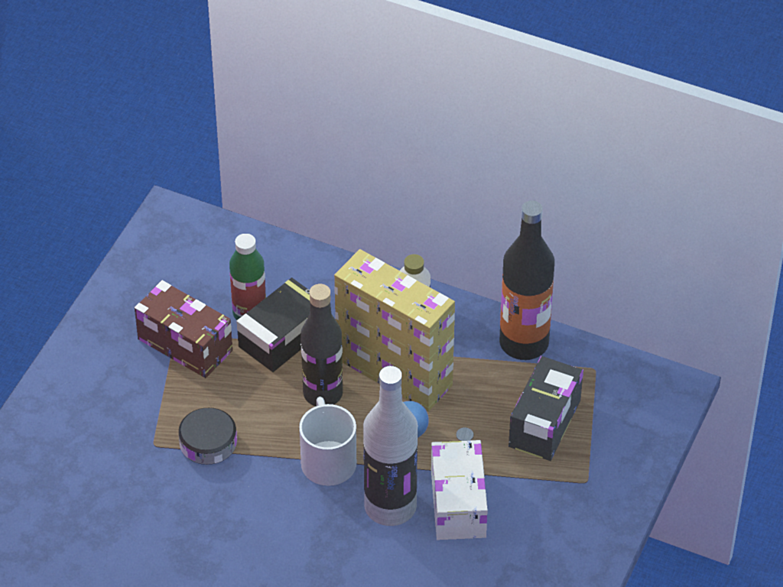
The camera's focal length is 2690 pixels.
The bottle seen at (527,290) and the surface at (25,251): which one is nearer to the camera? the bottle seen at (527,290)
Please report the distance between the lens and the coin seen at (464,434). 13.1 ft
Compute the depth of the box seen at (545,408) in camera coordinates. 12.9 ft
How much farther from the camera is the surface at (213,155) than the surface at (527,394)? 5.0 ft
